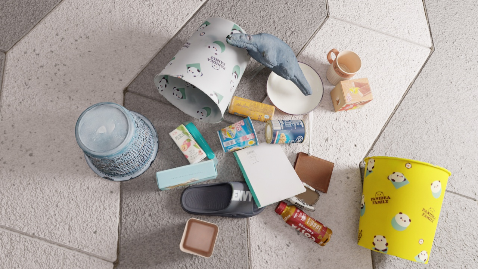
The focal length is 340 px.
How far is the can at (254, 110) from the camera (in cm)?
109.6
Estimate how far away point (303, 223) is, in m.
0.992
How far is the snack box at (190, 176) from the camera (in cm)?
101.9
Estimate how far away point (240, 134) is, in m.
1.006
